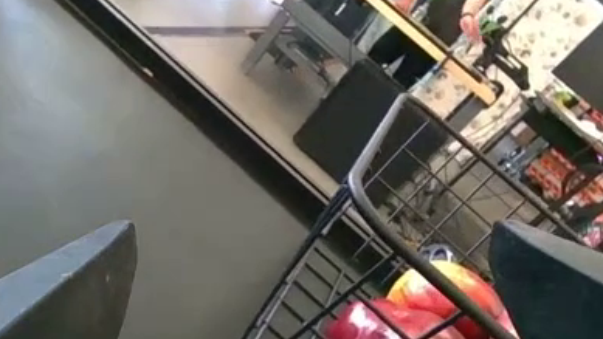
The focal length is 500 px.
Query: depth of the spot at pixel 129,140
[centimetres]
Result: 32.6 centimetres from the camera.
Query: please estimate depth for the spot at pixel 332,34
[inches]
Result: Roughly 113.2 inches.
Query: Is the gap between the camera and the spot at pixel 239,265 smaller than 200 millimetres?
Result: no
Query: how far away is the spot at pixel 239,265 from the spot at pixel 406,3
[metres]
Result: Around 3.075 metres.
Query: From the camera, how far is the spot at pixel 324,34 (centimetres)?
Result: About 289.8 centimetres from the camera.
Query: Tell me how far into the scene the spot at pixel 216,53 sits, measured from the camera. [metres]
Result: Roughly 3.044 metres from the viewpoint.
